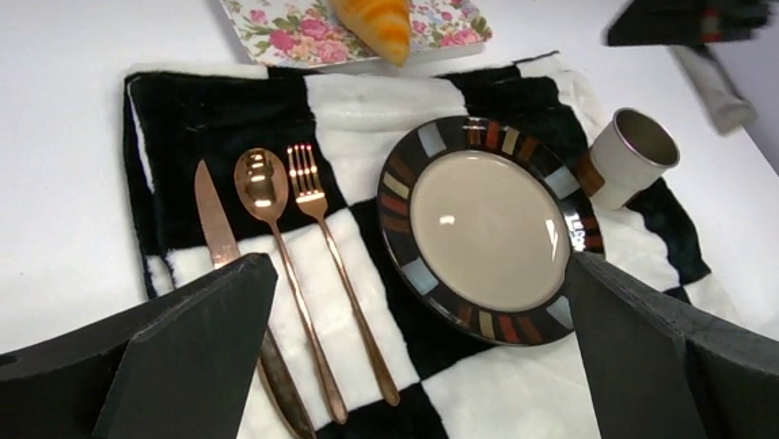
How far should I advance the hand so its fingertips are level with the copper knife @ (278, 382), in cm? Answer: 4.7
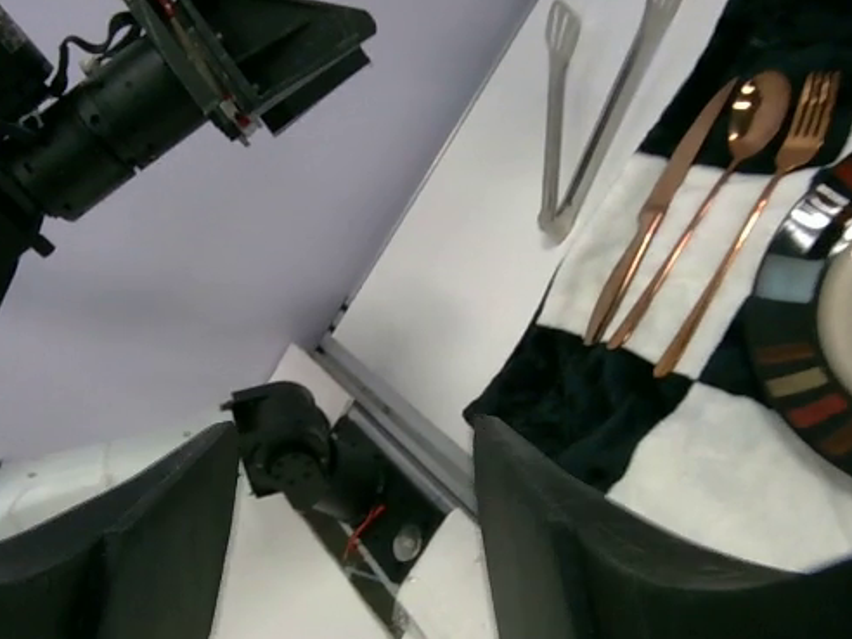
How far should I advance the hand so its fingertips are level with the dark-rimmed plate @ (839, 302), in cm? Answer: 17.0
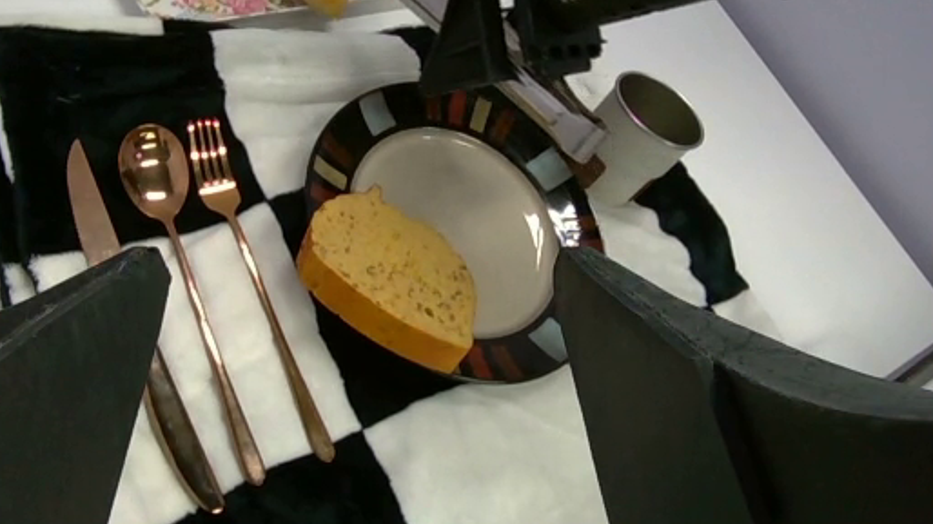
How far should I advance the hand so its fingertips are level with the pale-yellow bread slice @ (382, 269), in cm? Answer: 13.2
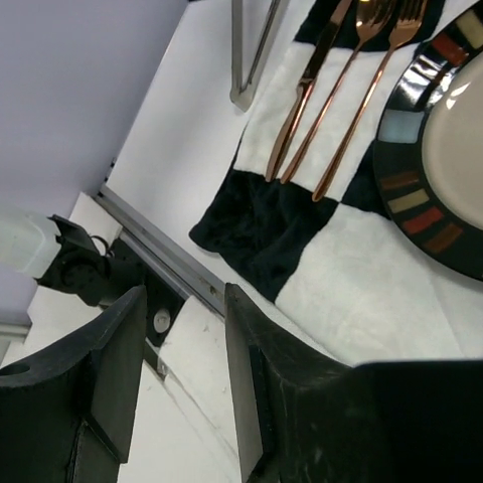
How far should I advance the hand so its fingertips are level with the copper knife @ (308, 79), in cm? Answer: 31.2
